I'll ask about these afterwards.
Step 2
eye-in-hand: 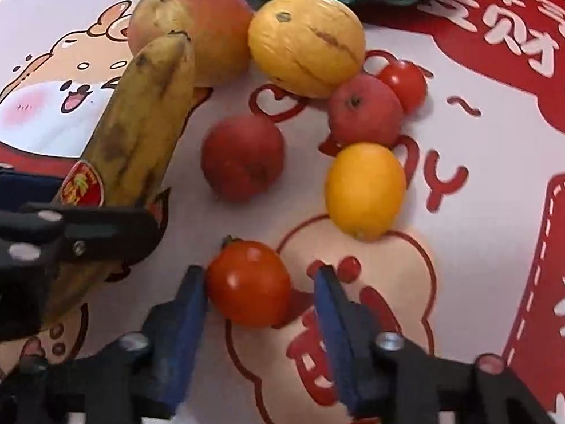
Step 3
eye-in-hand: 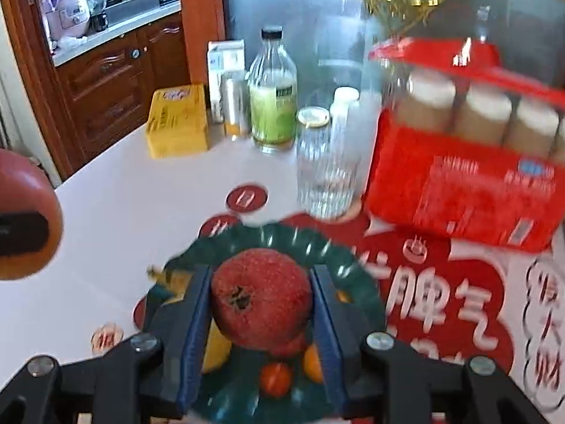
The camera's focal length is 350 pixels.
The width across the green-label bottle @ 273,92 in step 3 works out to 7.4 cm.
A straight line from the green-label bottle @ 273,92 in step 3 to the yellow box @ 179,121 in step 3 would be 17.2 cm long.
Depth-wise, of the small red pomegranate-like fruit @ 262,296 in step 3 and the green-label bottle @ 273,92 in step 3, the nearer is the small red pomegranate-like fruit.
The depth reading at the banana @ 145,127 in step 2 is 12.1 cm.
